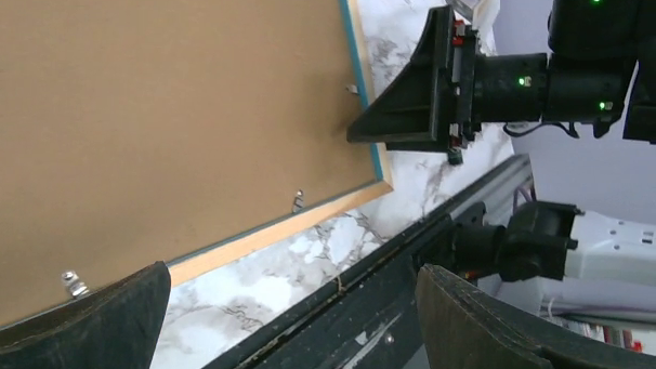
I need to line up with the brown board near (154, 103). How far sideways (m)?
Left 0.104 metres

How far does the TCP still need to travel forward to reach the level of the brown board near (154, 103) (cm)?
17.1 centimetres

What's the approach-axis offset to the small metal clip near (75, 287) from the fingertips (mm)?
54 millimetres

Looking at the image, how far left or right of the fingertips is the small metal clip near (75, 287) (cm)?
Left 13.9 centimetres

